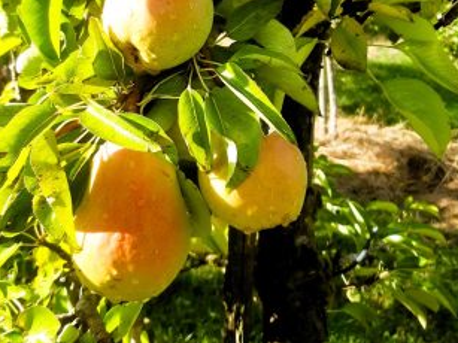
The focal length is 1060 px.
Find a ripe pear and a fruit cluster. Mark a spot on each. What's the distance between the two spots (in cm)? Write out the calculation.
Ripe pear: pixel (130, 225), depth ≈ 69.2 cm
Fruit cluster: pixel (146, 182), depth ≈ 70.0 cm
Offset in the image plane ≈ 2.9 cm
Depth offset = 70.0 − 69.2 = 0.8 cm
Distance = √(offset in the image plane² + depth offset²) = √(2.9² + 0.8²) = 3.0 cm
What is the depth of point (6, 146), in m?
0.645
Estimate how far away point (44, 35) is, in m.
0.756
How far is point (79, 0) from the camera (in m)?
0.847
